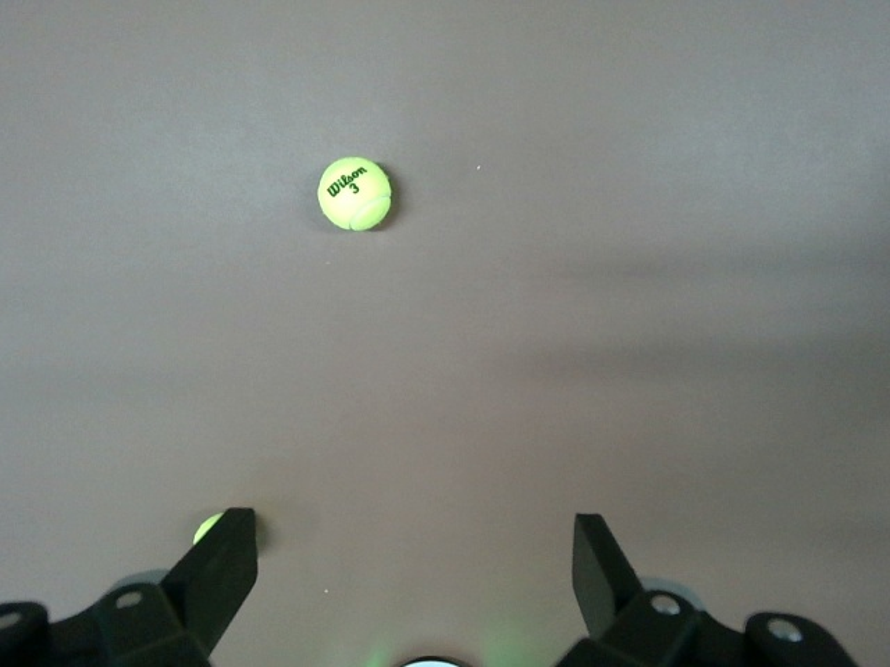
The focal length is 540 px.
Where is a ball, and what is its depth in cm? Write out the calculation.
Pixel: (353, 193)
Opposite edges: (317, 194), (391, 194)
Apparent size = 391 - 317 = 74 px
Actual size ≈ 6.8 cm
Distance from the camera = focal length * actual size / apparent size = 540 * 6.8 / 74 = 49.6 cm
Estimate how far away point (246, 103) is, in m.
0.531
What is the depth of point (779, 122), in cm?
52.2
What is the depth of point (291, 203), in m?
0.552
